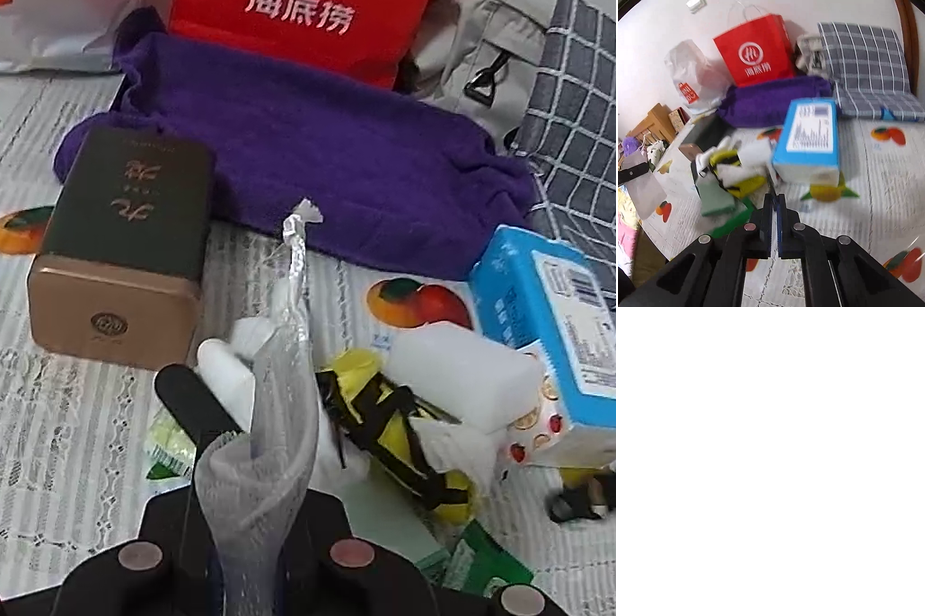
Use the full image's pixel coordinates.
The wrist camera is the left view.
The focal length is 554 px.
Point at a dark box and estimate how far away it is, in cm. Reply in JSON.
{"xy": [129, 241], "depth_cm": 25.2}
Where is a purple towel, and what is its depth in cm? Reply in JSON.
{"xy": [321, 151], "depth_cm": 45.0}
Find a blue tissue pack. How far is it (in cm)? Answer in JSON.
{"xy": [564, 340], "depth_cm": 29.4}
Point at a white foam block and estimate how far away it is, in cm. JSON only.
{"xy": [465, 371], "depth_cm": 27.4}
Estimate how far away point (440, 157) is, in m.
0.501
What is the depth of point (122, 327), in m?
0.258
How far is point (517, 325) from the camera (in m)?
0.320
